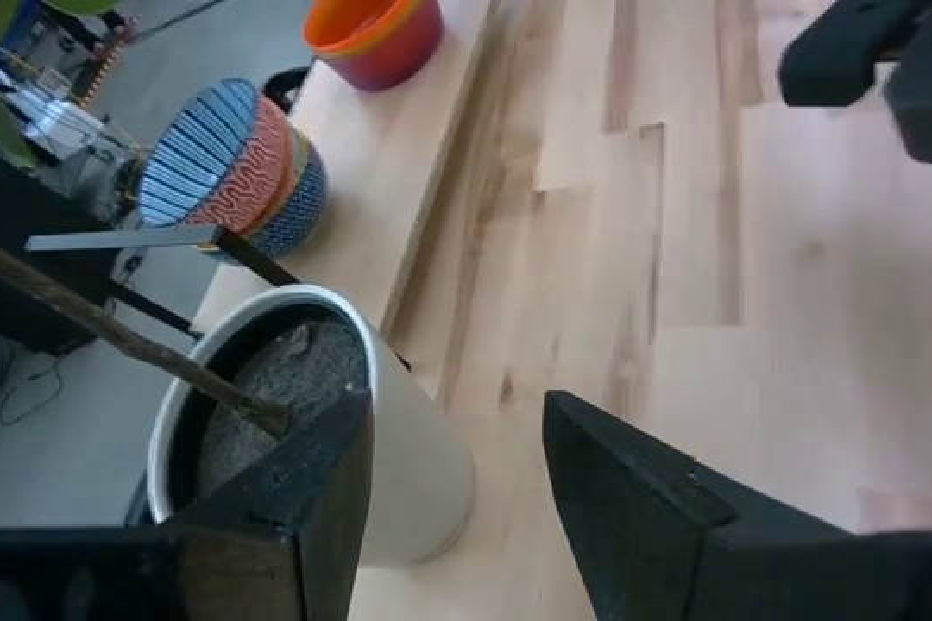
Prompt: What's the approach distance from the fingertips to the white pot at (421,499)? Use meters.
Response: 0.133 meters

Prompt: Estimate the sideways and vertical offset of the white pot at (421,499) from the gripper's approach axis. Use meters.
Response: left: 0.004 meters, down: 0.124 meters

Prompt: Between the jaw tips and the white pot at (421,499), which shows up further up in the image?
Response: the jaw tips

